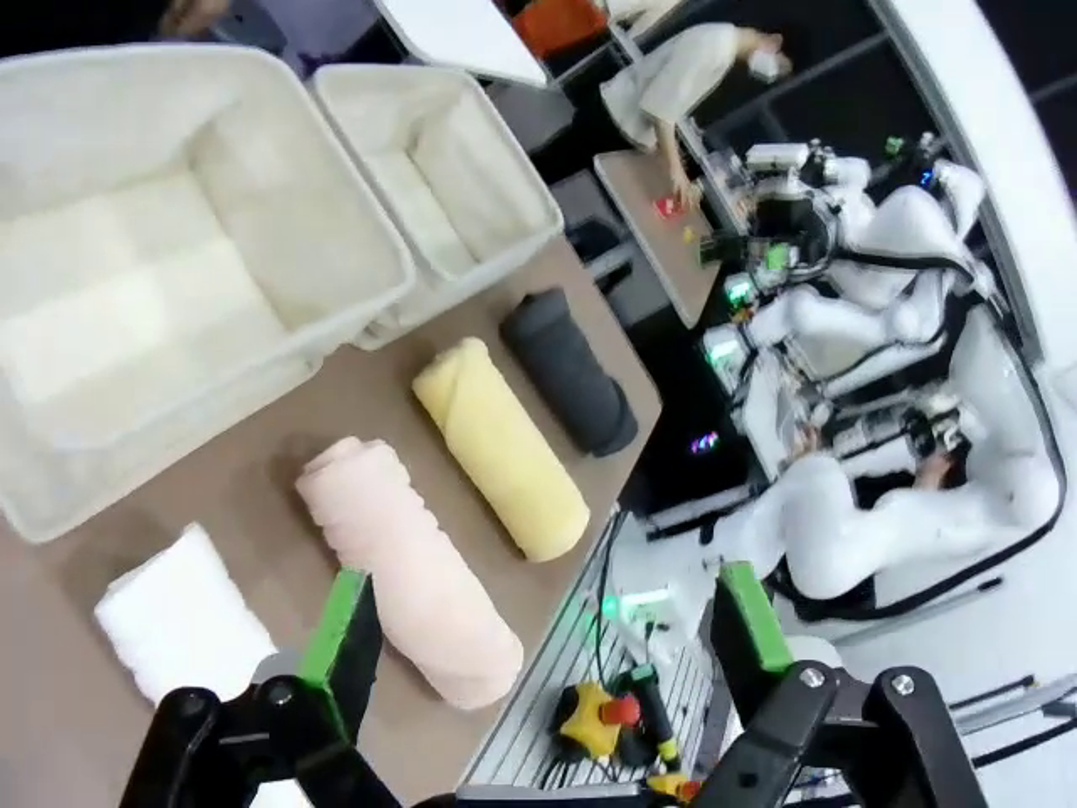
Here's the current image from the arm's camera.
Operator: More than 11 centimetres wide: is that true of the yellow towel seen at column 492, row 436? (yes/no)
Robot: No
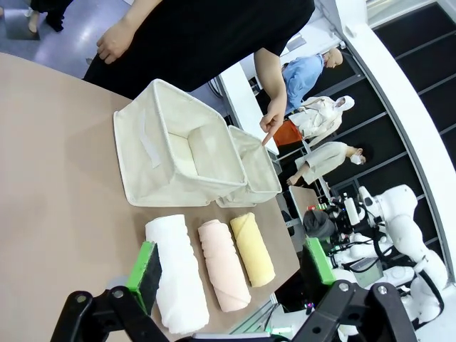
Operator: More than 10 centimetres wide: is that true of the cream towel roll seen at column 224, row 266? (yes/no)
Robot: No
